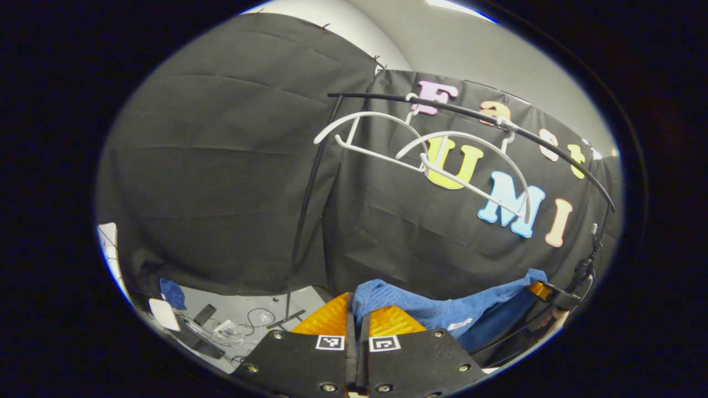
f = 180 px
**distance camera the spot at [425, 275]
No need to be exact. Spell it out.**
Eight hundred seventy-two millimetres

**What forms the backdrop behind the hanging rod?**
Black fabric sheets

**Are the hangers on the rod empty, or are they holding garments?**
Empty

**Need to know how much deeper the spot at [328, 289] is than the spot near [249, 309]. No need to be exact. Spell it out.**
Four hundred fifty-nine millimetres

**Given 600 millimetres, is the spot at [348, 252] nearer the camera than that? Write 1 for yes and 0 for no.**
0

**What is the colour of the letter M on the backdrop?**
Light blue

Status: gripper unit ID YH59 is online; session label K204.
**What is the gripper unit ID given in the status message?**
The gripper unit ID is YH59.

**Distance of the spot near [249, 309] relative to the spot at [425, 275]? No need to be exact. Spell it out.**
One thousand one hundred twenty-seven millimetres

